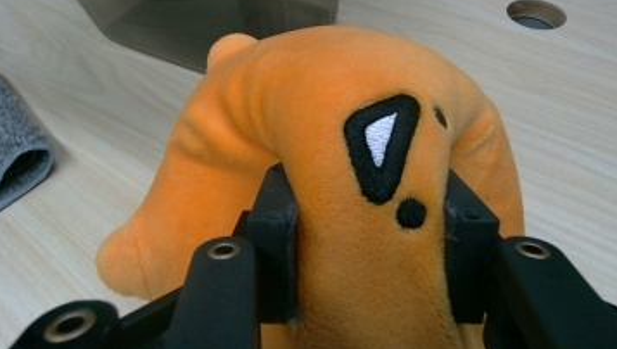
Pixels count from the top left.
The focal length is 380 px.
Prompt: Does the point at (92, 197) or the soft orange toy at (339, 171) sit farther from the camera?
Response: The point at (92, 197).

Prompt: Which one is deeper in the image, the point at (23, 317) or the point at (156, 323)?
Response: The point at (23, 317).

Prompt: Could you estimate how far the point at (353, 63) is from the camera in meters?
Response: 0.083 metres.

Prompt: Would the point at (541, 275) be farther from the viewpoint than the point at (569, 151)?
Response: No.

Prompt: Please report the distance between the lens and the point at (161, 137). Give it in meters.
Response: 0.268 metres.

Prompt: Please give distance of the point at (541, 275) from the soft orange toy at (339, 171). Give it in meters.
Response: 0.040 metres.

